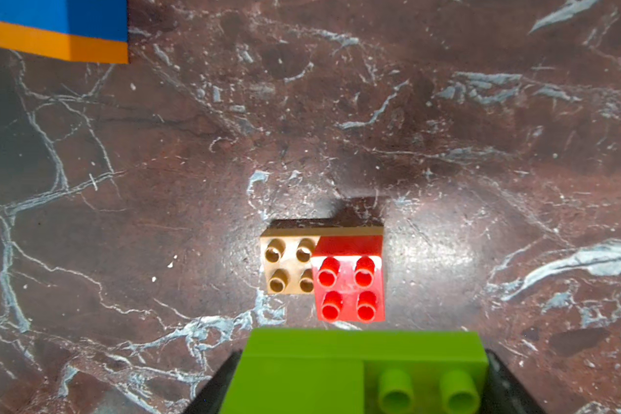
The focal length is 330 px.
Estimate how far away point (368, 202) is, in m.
0.168
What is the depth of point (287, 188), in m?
0.171
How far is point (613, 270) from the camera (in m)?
0.163
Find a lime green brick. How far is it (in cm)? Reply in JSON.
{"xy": [291, 400], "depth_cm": 7.5}
